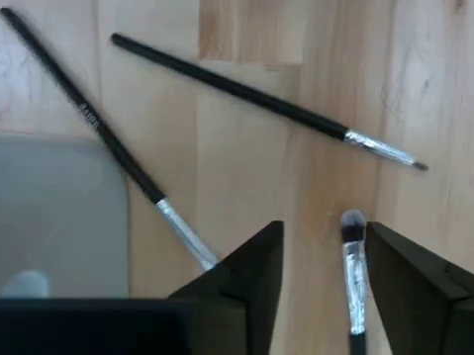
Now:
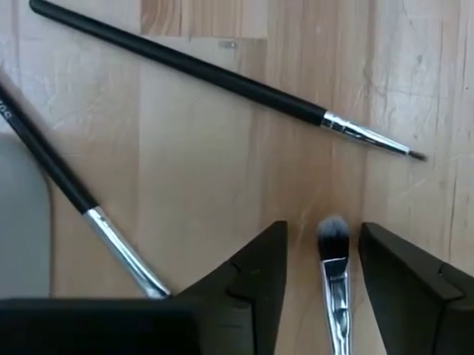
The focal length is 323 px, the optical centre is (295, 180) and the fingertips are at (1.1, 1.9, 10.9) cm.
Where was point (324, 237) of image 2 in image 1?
[346, 225]
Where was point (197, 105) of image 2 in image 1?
[243, 120]
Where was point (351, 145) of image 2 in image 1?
[369, 155]
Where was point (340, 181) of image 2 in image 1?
[359, 183]
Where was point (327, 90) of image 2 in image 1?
[349, 110]
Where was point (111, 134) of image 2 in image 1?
[174, 141]
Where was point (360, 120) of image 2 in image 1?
[376, 135]
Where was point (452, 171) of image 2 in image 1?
[449, 179]
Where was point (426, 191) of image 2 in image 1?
[427, 194]
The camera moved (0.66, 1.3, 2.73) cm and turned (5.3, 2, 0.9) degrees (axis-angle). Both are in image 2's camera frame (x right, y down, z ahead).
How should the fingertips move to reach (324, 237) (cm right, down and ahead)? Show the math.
Same point in image 1: (346, 225)
Lens distortion: small
With the camera's turn undone = (346, 225) rotated by (-5.3, -2, -0.9) degrees = (336, 255)
Disparity in y = 255 − 237 = 18 px
Pixels from centre = 255 − 180 = 75 px
Depth = (focal length × move down − pixels from centre × move ahead) / disparity = (323 × 1.3 − 75 × 2.73) / 18 = (419.9 − 204.75) / 18 = 215.15 / 18 = 12.0 cm
Right of the camera = (x − centre x) × depth / focal length = (324 − 295) × 12.0 / 323 = 1.1 cm
Down from the camera = (y − centre y) × depth / focal length = (237 − 180) × 12.0 / 323 = 2.1 cm
Offset = (right, down, depth) − fingertips = (1.1, 2.1, 12.0) − (1.1, 1.9, 10.9) = (0.0, 0.2, 1.1) cm
Would closing now pinch that exact spot? maybe
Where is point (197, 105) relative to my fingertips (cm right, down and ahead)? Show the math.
Same point in image 1: (243, 120)
Lens distortion: small
With the camera's turn undone = (243, 120) rotated by (-5.3, -2, -0.9) degrees = (231, 151)
Disparity in y = 151 − 105 = 46 px
Pixels from centre = 151 − 180 = -29 px
Depth = (focal length × move down − pixels from centre × move ahead) / disparity = (323 × 1.3 − (-29) × 2.73) / 46 = (419.9 − (-79.17)) / 46 = 499.07 / 46 = 10.8 cm
Right of the camera = (x − centre x) × depth / focal length = (197 − 295) × 10.8 / 323 = -3.3 cm
Down from the camera = (y − centre y) × depth / focal length = (105 − 180) × 10.8 / 323 = -2.5 cm
Offset = (right, down, depth) − fingertips = (-3.3, -2.5, 10.8) − (1.1, 1.9, 10.9) = (-4.4, -4.4, -0.1) cm
Would closing now pinch that exact spot? no
